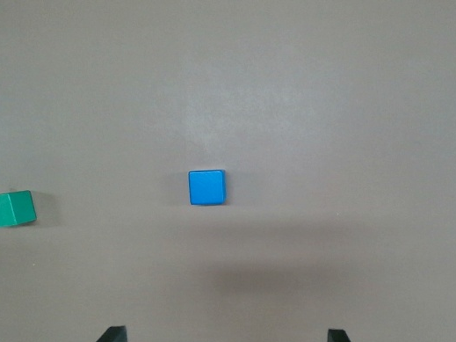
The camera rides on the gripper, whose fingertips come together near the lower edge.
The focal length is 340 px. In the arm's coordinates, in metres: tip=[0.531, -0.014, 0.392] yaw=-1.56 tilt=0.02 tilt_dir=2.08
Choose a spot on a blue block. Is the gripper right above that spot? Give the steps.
Blue block: pixel (206, 184)
Spot straight below the gripper: (248, 218)
Error right in the picture ≈ -0.059 m
Error up in the picture ≈ 0.059 m
Picture right, in the arm's axes = (cos(yaw), sin(yaw)) = (cos(-1.56), sin(-1.56)) = (0.011, -1.000)
Picture up, in the arm's axes = (-sin(yaw), cos(yaw)) = (1.000, 0.011)
Move = error right × picture right + error up × picture up = -0.059 × (0.011, -1.000) + 0.059 × (1.000, 0.011) = (0.058, 0.060) m
New position = tip + move = (0.531, -0.014) + (0.058, 0.060) = (0.589, 0.046) m
Length of the move = √(0.058² + 0.060²) = 0.083 m
Lined up (within 0.02 m)? 0.083 ≥ 0.02, so no
